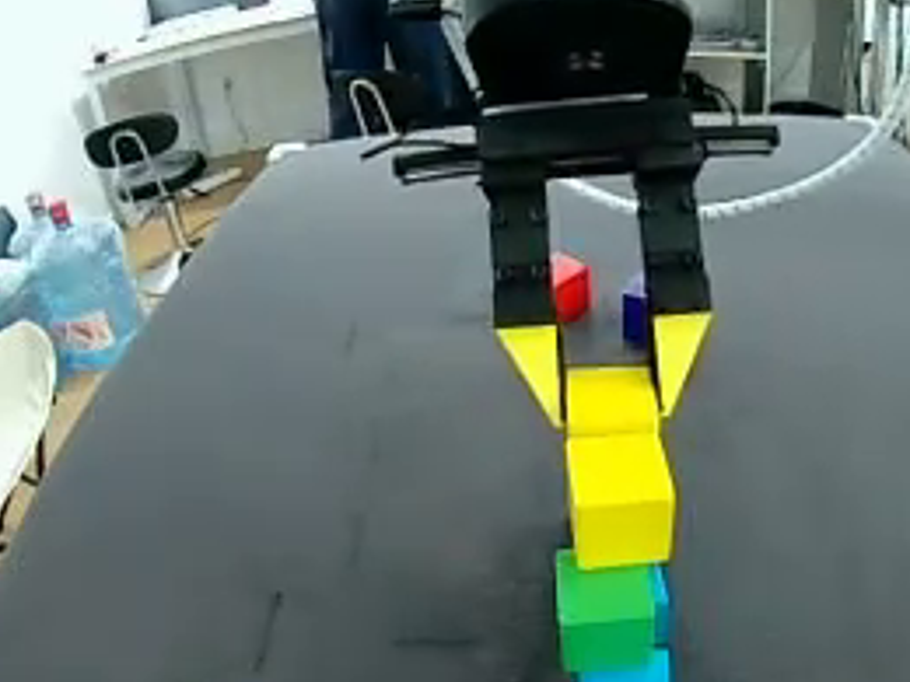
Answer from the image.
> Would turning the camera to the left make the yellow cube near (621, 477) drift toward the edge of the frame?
yes
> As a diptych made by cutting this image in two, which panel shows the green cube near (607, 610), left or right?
right
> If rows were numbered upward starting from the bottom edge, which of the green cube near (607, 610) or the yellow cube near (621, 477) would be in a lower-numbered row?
the green cube
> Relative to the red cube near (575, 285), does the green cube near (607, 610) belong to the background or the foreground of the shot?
the foreground
